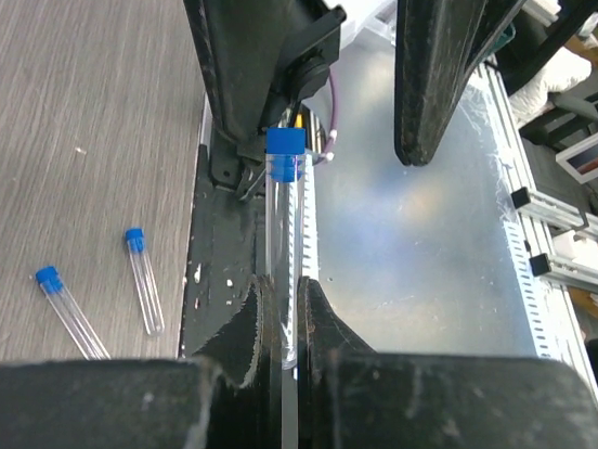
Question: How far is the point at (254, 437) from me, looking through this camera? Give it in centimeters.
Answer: 5.7 cm

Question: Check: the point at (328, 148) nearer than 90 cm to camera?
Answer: yep

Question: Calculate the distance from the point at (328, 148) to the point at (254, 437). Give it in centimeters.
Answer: 45.2 cm

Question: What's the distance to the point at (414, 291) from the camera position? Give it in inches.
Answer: 18.7 in

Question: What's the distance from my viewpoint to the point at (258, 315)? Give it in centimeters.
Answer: 10.2 cm

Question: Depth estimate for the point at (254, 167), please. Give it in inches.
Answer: 16.4 in

